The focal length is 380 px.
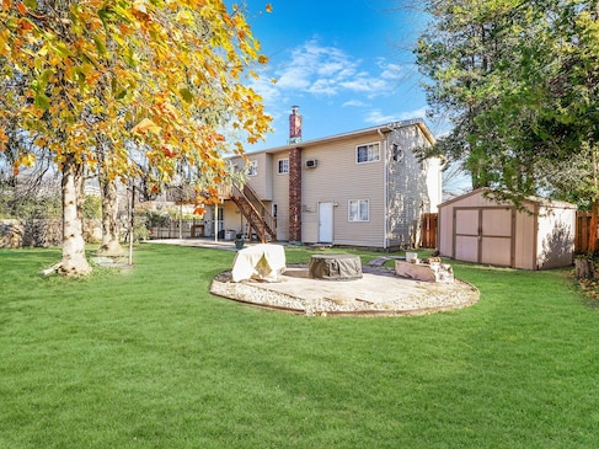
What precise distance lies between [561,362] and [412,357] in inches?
63.6

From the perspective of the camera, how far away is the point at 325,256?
29.7 ft

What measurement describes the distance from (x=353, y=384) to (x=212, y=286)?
202 inches

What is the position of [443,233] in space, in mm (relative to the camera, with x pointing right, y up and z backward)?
(5301, -313, -14760)

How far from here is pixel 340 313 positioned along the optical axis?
612 cm

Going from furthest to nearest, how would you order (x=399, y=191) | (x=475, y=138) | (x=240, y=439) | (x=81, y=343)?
(x=399, y=191) → (x=475, y=138) → (x=81, y=343) → (x=240, y=439)

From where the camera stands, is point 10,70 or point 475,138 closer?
point 10,70

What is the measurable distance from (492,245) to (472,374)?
1013 cm

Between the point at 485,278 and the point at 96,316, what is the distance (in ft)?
29.9

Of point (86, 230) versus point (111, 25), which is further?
point (86, 230)

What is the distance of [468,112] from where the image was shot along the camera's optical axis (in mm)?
16791

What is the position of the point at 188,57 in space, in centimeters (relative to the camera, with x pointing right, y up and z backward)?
(-71, 107, -237)

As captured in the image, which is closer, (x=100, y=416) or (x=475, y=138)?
(x=100, y=416)

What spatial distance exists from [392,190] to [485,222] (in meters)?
5.28

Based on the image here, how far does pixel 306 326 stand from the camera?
18.0 feet

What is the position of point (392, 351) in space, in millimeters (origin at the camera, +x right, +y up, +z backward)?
(1078, -1483, -4601)

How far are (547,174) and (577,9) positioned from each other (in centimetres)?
477

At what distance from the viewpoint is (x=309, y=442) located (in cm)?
272

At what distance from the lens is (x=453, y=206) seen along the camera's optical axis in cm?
1425

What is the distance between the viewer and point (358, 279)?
8.99 meters

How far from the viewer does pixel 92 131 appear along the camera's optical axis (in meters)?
3.96

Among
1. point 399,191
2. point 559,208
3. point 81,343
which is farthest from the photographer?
point 399,191

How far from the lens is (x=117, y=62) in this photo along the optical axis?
3.15m
